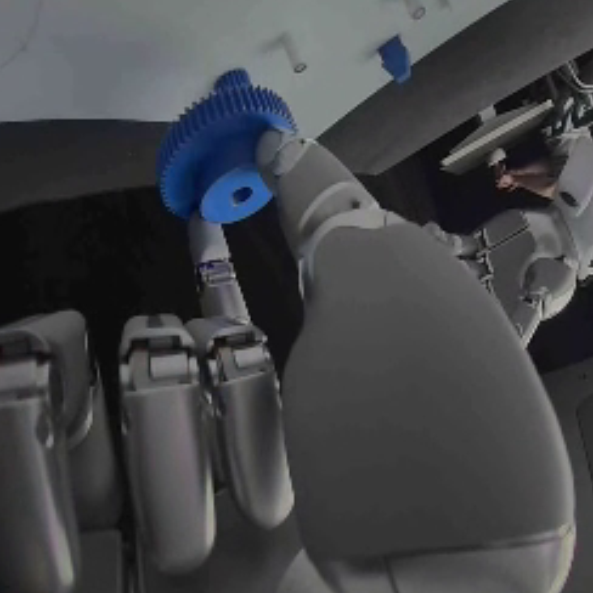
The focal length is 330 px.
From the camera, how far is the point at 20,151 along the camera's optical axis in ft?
0.429

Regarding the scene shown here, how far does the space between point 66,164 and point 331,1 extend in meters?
0.175

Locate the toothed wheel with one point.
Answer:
(222, 156)

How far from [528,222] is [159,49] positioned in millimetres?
305

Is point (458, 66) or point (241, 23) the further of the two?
point (458, 66)

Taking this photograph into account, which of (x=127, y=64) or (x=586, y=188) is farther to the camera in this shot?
(x=586, y=188)

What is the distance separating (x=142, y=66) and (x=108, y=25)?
3.2 centimetres

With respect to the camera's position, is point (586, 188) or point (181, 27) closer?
point (181, 27)

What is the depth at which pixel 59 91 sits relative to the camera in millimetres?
111

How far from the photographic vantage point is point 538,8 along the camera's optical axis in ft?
0.709

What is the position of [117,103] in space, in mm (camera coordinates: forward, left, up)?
(142, 93, 80)

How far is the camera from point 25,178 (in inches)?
5.98

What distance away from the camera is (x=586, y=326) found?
89.32 inches

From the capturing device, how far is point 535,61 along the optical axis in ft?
1.183

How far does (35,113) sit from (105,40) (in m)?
0.046

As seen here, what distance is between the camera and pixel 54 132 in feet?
0.447

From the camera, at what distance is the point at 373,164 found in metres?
0.577

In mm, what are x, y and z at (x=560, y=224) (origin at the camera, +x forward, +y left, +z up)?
(233, -238, 50)
